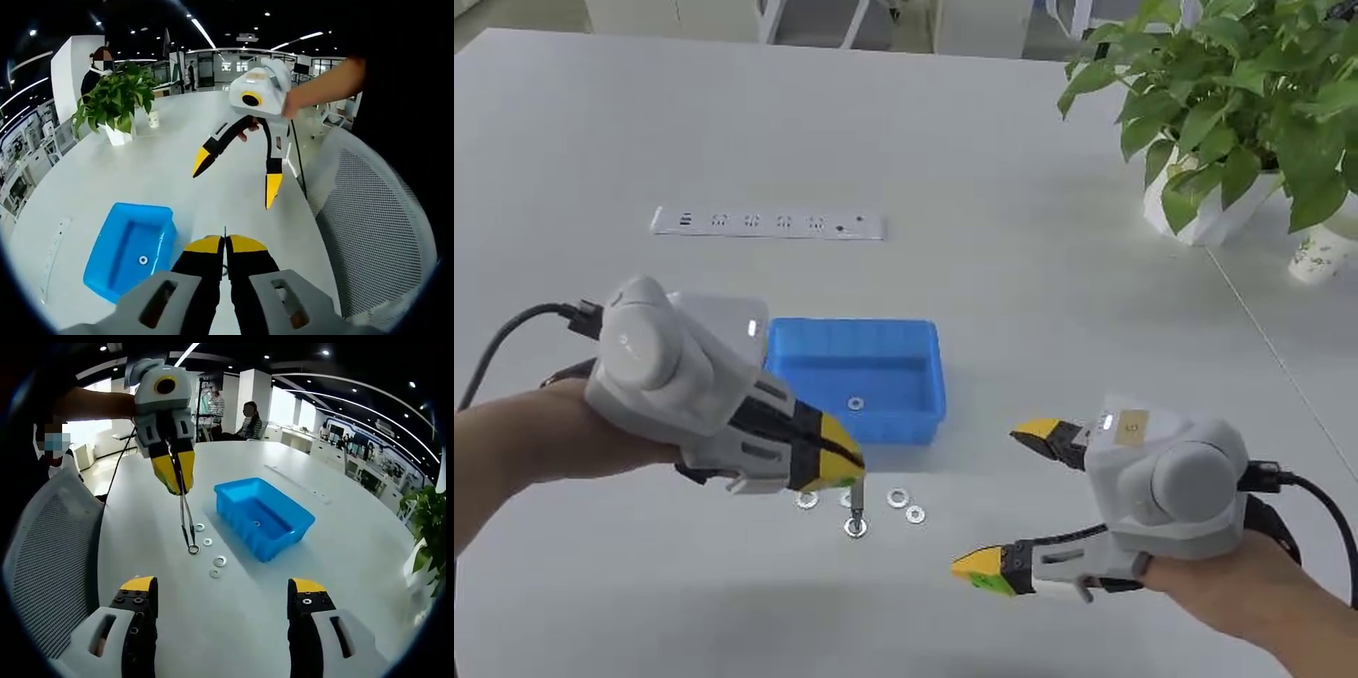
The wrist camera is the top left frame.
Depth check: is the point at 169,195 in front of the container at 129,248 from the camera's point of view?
No.
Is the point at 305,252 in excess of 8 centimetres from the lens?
Yes.
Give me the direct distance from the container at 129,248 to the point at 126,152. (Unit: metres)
Around 0.39 metres.
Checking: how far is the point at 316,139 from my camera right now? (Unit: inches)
Depth: 87 inches.
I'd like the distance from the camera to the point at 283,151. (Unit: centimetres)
The depth is 20 centimetres.
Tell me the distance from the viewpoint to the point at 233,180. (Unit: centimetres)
I'd say 34 centimetres.
